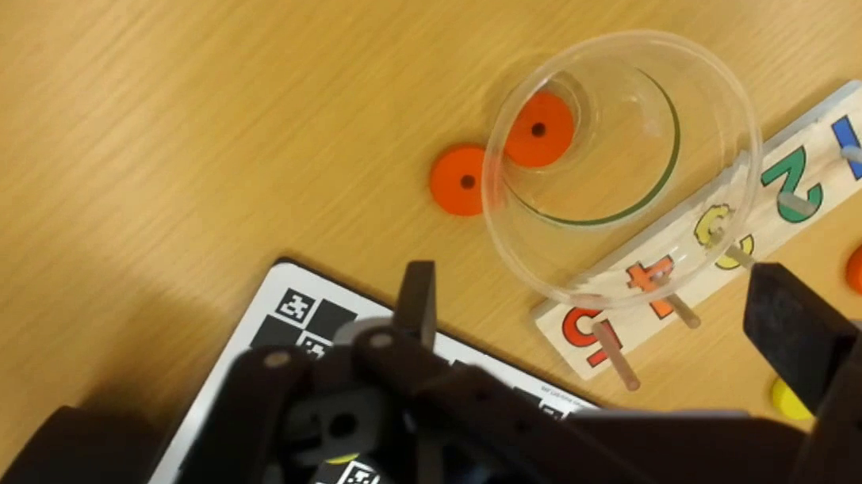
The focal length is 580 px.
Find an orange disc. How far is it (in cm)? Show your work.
Position in the image: (454, 180)
Endpoints: (455, 213), (458, 145)
Apparent span = √((458 − 455)² + (213 − 145)²) = 68 px
Physical span ≈ 3.4 cm
Distance from the camera = focal length × physical span / apparent span = 580 × 3.4 / 68 = 29.0 cm
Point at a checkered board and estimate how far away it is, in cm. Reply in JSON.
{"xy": [303, 304], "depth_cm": 29.5}
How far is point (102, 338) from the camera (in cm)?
29.3
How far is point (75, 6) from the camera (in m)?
0.243
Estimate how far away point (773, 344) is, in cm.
14.4
